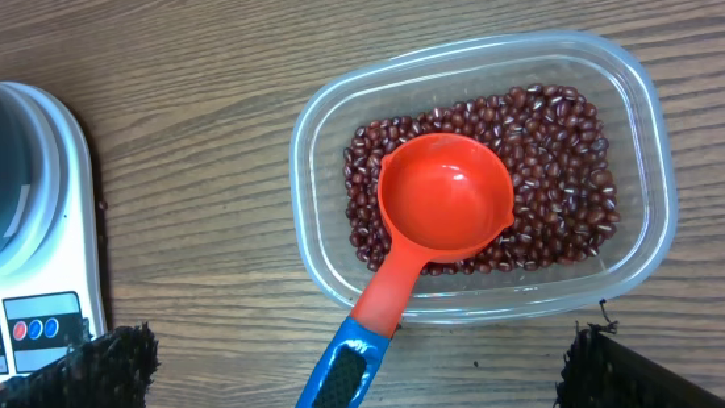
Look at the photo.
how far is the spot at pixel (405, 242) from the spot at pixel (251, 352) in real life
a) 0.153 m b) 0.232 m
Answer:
a
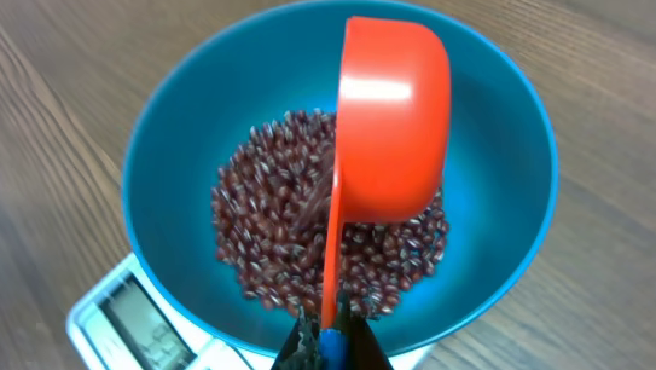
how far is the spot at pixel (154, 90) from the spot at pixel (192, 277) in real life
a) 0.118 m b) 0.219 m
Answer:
b
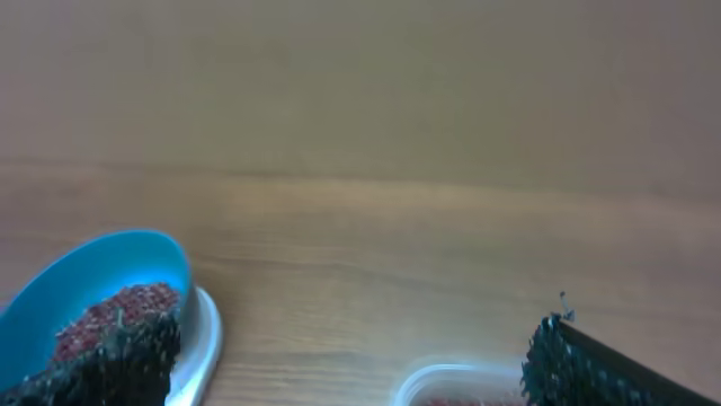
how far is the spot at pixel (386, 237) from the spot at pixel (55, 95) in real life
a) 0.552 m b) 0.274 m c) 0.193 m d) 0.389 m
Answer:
a
